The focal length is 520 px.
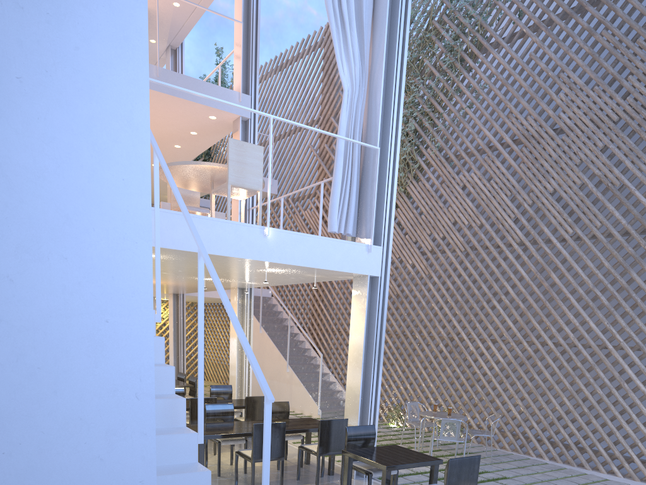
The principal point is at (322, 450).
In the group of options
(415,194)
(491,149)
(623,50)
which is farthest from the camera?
(415,194)

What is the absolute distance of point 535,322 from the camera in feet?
13.5

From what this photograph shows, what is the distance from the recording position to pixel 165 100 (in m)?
3.99

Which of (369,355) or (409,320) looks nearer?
(369,355)

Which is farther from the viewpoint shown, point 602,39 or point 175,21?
point 175,21

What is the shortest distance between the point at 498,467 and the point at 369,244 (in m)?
1.85

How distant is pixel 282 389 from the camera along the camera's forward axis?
19.5 ft

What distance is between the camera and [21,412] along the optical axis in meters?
0.55

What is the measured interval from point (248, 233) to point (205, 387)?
5.24 m

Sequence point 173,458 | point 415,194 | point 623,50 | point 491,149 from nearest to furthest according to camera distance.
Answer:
point 173,458 → point 623,50 → point 491,149 → point 415,194

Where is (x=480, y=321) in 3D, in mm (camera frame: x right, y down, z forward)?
(1380, -1141, 4551)

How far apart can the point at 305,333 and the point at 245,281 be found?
1594 millimetres

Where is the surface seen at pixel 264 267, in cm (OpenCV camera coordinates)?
(-33, -103, 291)

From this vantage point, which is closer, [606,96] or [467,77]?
[606,96]

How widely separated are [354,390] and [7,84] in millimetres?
2751

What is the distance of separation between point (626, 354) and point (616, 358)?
2.9 inches

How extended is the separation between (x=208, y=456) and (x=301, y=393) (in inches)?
86.7

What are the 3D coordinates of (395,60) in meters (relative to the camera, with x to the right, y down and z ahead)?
(0.39, -2.10, 2.79)

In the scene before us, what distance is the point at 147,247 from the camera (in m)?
0.58

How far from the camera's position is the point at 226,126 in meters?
4.45

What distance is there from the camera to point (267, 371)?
6.13m

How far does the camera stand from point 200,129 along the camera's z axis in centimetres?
454

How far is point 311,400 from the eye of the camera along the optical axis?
553 cm
